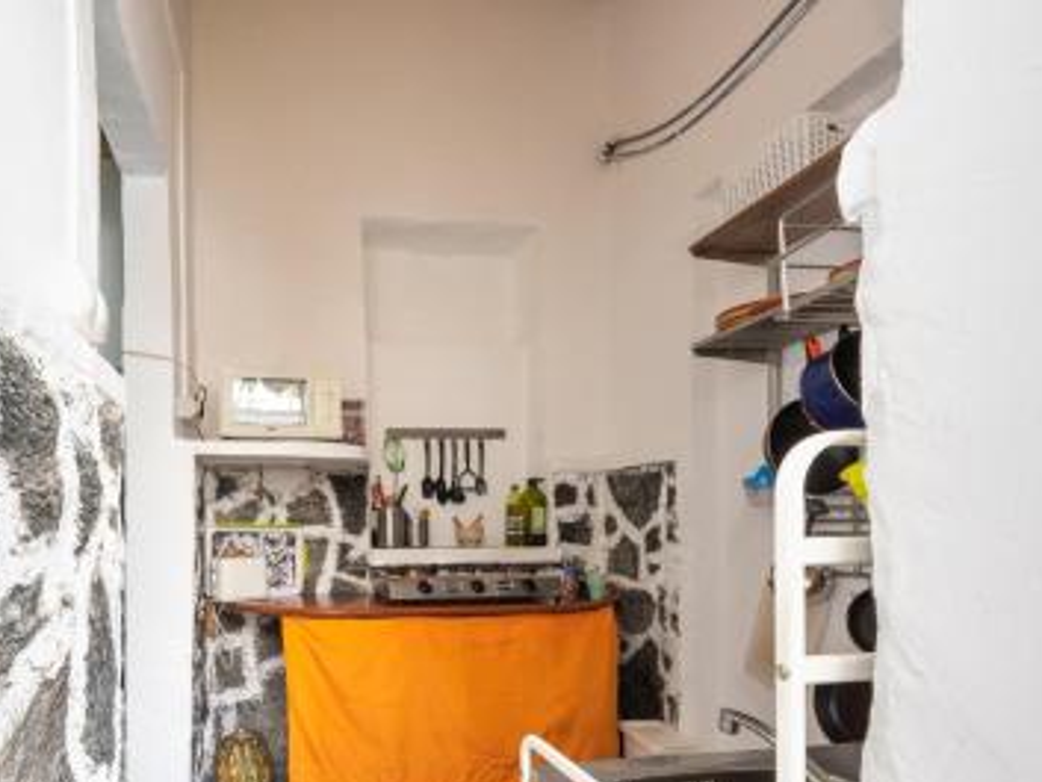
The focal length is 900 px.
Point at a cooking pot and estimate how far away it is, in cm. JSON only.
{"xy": [833, 385], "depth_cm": 155.2}
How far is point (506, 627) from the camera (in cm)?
243.8
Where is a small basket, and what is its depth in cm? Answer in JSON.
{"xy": [780, 160], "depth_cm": 173.5}
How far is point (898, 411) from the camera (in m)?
0.946
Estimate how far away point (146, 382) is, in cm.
224.6
